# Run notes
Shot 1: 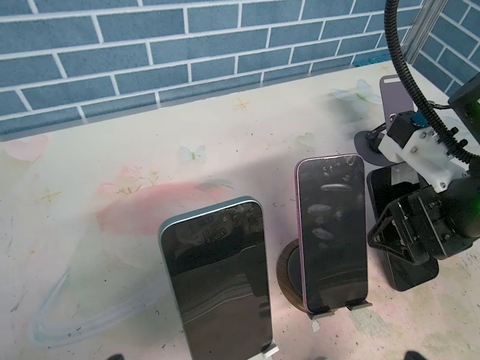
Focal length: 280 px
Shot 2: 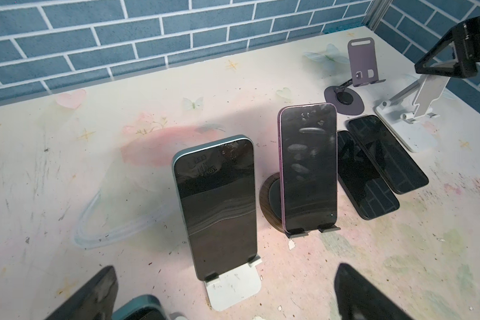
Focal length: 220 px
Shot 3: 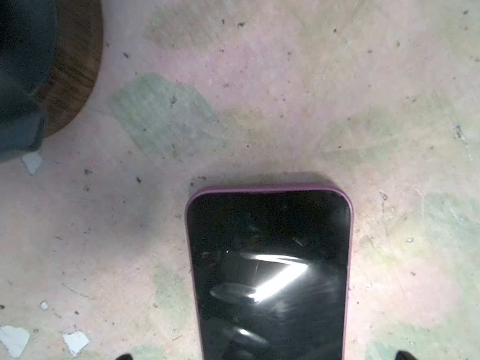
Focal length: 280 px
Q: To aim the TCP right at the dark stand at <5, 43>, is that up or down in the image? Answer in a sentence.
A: Move up in the image.
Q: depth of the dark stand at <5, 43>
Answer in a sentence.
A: The depth is 0.095m.
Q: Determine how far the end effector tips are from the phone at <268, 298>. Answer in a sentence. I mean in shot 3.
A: That's about 0.033m.
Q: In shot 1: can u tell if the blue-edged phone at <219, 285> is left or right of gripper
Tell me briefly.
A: Should be left.
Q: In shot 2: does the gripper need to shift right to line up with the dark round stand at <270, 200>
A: Yes.
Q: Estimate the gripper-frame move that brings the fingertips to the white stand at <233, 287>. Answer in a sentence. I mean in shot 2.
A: Move 0.009m right, 0.176m down and 0.099m forward.
